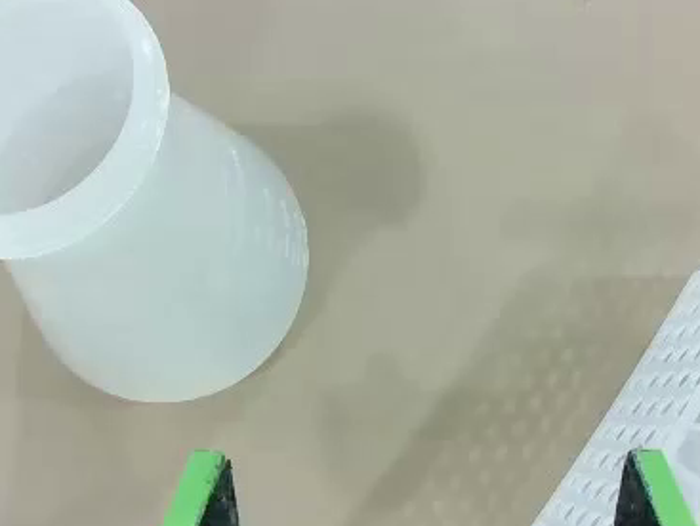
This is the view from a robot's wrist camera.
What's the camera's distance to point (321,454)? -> 256 millimeters
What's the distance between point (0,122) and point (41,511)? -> 198 millimeters
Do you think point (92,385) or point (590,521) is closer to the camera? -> Point (590,521)
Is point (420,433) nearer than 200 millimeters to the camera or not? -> No
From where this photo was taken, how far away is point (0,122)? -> 100 millimeters
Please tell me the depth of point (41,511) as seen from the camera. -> 243 millimeters
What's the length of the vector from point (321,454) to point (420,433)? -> 39 millimeters
